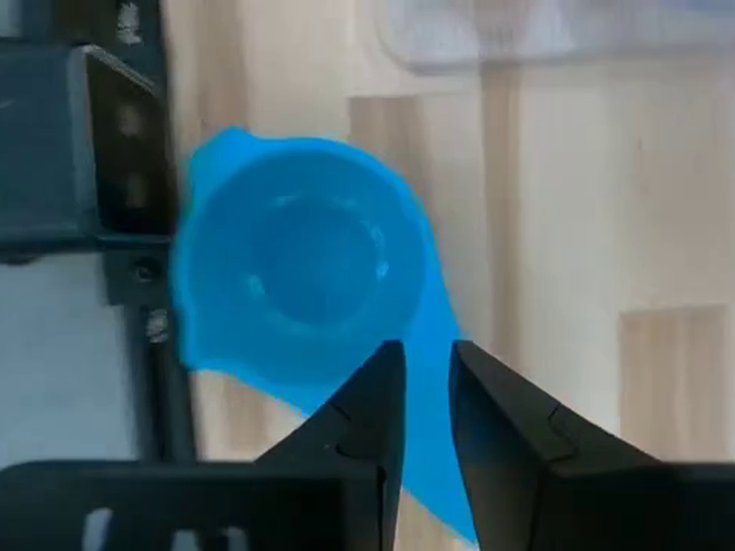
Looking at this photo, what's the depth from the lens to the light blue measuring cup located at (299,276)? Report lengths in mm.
about 160 millimetres
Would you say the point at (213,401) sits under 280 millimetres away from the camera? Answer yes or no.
yes
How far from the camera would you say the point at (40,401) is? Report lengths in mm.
about 164 millimetres
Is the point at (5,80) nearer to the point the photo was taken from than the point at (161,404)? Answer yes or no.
yes
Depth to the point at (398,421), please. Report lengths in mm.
about 79 millimetres
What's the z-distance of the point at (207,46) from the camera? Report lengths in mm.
about 157 millimetres
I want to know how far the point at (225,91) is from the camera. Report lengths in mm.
about 158 millimetres
